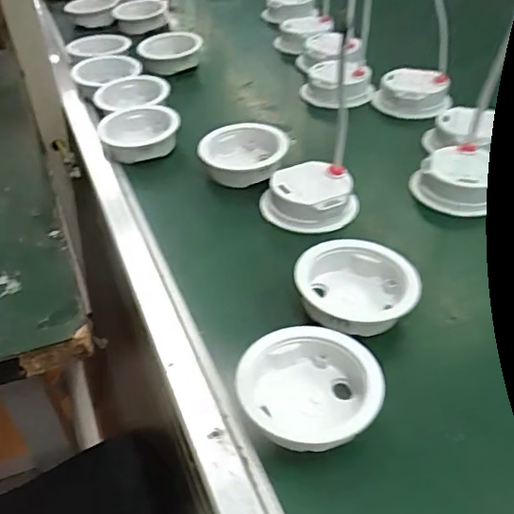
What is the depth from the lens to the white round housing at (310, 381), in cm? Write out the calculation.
Edge pixels: (235, 389), (385, 389)
True size across the line of sight: about 7.9 cm
Size in pixels = 385 - 235 = 150 px
Focal length: about 540 px
Distance = focal length * true size / size in pixels = 540 * 7.9 / 150 = 28.4 cm
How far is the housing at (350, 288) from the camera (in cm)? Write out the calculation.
Edge pixels: (295, 288), (422, 288)
True size across the line of sight: about 7.9 cm
Size in pixels = 422 - 295 = 127 px
Distance = focal length * true size / size in pixels = 540 * 7.9 / 127 = 33.6 cm
